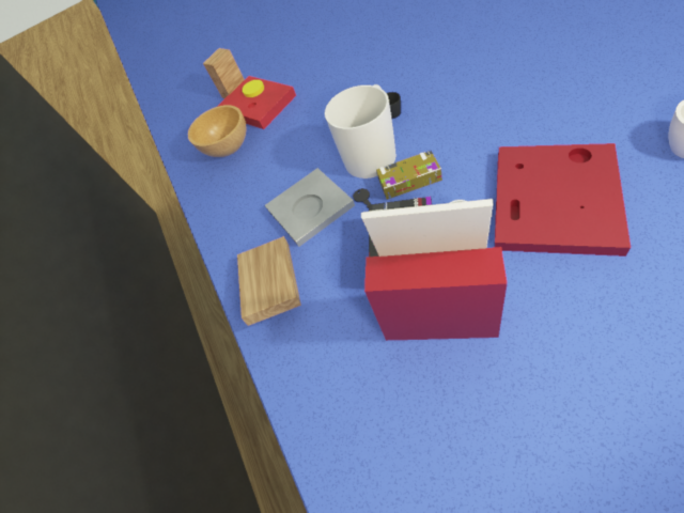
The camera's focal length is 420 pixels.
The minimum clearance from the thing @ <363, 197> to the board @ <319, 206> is 0.2 in.
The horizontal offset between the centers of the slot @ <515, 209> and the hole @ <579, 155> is 4.4 in.
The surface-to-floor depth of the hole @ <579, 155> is 0.4 in.
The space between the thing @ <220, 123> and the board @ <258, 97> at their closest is 0.4 in.
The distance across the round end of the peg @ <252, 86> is 1.5 in.
